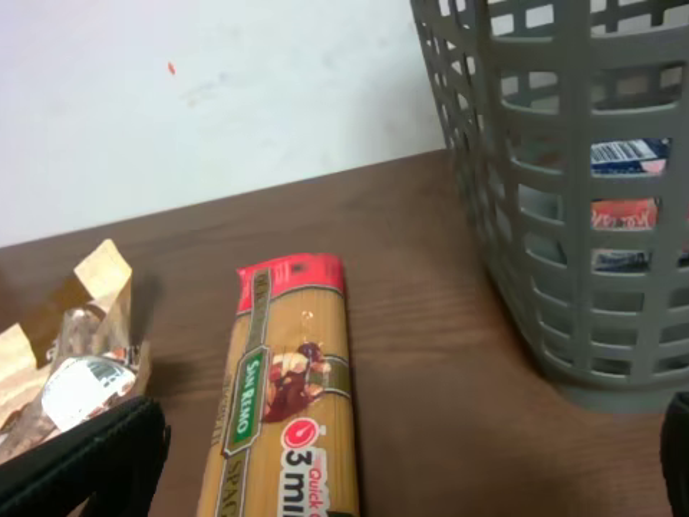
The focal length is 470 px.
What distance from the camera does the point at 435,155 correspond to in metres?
0.586

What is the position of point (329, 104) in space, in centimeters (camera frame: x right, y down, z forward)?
(-1.7, -19.0, 57.7)

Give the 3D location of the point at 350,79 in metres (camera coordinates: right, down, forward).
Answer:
(0.009, -0.215, 0.562)

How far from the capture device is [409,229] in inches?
18.09

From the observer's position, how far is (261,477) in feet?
0.785

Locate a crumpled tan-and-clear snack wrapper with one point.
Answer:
(62,374)

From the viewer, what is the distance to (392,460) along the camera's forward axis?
0.262 m

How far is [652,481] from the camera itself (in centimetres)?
7.6

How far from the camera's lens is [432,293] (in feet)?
1.220

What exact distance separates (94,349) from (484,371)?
294 millimetres

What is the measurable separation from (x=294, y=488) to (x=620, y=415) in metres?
0.178

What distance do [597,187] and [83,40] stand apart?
58.6cm

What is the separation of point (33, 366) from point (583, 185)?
1.464 feet

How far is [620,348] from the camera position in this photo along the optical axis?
8.40 inches

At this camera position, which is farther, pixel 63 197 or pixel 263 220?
pixel 63 197

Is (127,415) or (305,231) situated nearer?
(127,415)

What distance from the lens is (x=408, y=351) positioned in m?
0.327

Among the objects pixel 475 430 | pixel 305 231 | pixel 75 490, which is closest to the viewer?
pixel 75 490
